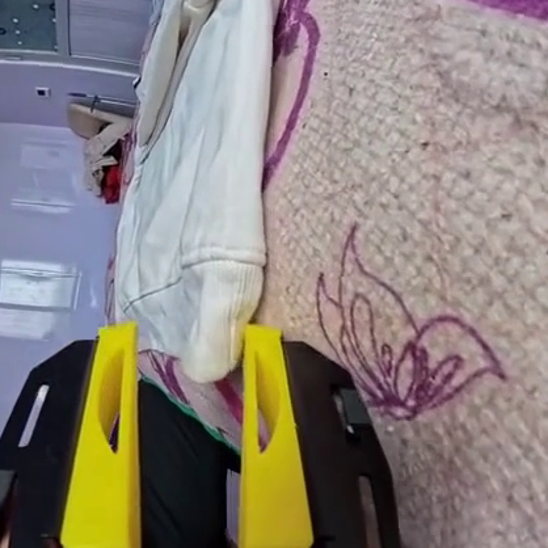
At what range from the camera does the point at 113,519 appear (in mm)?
53

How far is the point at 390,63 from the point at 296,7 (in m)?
0.128

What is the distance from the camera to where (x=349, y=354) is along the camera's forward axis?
121 millimetres

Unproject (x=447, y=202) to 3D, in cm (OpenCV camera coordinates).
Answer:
(4.2, -1.8, 8.7)

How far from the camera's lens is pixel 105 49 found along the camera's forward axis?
1.965m

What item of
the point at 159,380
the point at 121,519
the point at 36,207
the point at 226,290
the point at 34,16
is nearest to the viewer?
the point at 121,519

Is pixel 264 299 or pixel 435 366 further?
pixel 264 299

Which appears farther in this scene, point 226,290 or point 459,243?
point 226,290

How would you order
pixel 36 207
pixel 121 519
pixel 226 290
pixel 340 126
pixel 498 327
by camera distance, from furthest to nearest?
pixel 36 207 → pixel 226 290 → pixel 340 126 → pixel 498 327 → pixel 121 519

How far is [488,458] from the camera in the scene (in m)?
0.076

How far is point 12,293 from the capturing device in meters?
2.423

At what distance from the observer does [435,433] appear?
0.091 metres

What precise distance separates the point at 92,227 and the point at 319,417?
3.087m

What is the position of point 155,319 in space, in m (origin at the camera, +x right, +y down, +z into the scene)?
(-0.110, 0.041, 0.330)

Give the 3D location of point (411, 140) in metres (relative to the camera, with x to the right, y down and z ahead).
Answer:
(0.038, -0.037, 0.099)

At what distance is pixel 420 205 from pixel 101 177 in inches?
114.03

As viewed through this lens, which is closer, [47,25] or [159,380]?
[159,380]

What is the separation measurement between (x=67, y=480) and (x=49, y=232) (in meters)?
3.119

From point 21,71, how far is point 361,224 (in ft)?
9.540

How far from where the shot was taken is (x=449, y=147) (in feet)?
0.286

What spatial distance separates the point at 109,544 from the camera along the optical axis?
49mm

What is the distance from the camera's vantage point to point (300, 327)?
0.144m

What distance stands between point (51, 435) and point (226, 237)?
10.9 centimetres
